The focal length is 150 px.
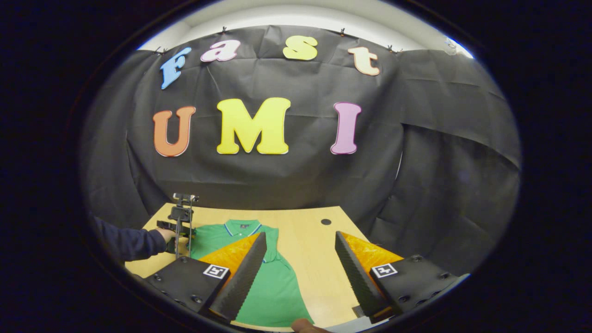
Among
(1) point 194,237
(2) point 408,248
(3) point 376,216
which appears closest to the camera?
(1) point 194,237

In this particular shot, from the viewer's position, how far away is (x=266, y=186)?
0.75 m

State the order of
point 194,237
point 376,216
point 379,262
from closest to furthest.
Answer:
point 379,262 → point 194,237 → point 376,216

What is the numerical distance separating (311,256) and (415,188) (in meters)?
0.71

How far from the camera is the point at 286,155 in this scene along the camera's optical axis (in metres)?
0.71

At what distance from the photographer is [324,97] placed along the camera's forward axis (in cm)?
67.1

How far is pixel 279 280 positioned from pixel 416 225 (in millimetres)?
834

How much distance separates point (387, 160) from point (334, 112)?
1.461ft

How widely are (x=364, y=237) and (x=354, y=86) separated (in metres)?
0.90

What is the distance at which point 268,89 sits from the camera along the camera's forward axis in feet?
2.06

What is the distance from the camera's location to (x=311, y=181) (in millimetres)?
777

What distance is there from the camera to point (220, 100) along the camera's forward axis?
0.60m

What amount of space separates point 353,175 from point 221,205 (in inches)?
30.57

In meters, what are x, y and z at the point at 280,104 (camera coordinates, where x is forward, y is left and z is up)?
(0.651, 0.077, 0.366)

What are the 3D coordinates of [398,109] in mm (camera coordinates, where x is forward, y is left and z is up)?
(685, -634, 438)

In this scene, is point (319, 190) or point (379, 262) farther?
point (319, 190)

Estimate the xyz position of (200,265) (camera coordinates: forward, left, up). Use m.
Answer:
(0.061, 0.063, -0.069)

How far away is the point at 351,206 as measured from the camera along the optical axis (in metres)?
0.87

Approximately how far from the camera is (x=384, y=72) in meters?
0.63

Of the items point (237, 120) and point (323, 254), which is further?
point (237, 120)

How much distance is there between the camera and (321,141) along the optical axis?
712 mm

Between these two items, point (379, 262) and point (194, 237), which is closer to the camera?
point (379, 262)

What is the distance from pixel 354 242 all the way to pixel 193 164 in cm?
80.9
